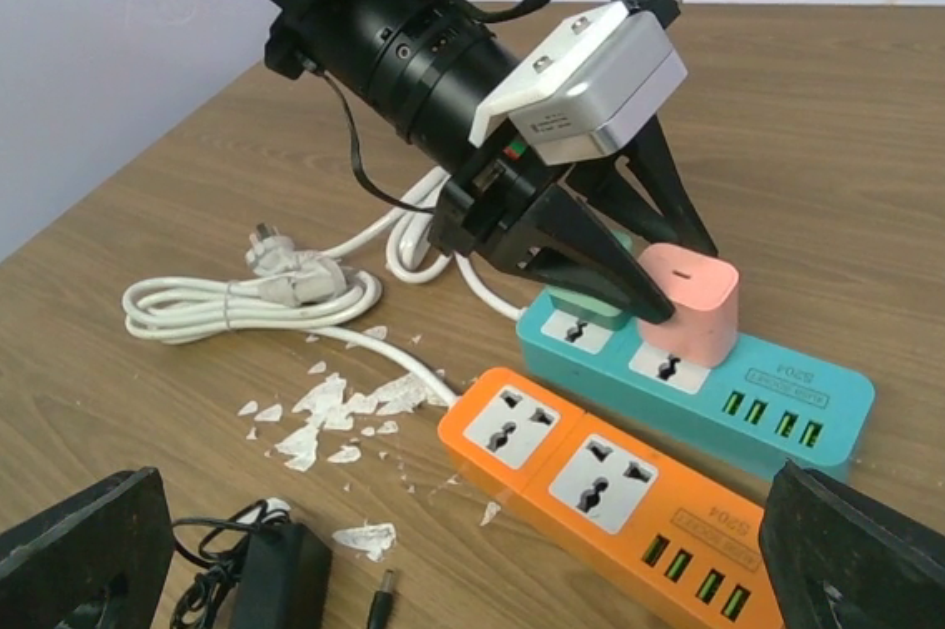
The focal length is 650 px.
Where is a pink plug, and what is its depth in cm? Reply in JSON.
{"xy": [701, 283], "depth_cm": 26.7}
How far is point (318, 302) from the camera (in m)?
0.408
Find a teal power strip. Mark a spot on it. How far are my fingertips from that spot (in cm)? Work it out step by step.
Where the fingertips would meet: pixel (468, 509), depth: about 9.6 cm
Teal power strip: pixel (774, 403), depth: about 27.0 cm
Forward = object depth - fingertip depth = 27.0 - 9.6 = 17.4 cm
Right of the fingertips: about 12.8 cm
Down from the fingertips: about 1.6 cm
Straight-line distance = sqrt(forward^2 + right^2 + down^2) = sqrt(17.4^2 + 12.8^2 + 1.6^2) = 21.7 cm
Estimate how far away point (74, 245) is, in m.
0.584
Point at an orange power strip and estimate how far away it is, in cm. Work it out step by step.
Pixel: (667, 533)
Opposite edges: (591, 564), (668, 457)
Span in pixels = sqrt((668 - 591)^2 + (564 - 457)^2) = 132 px
Actual span: about 5.3 cm
Depth = focal length * actual span / span in pixels = 650 * 5.3 / 132 = 26.1 cm
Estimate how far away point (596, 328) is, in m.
0.322
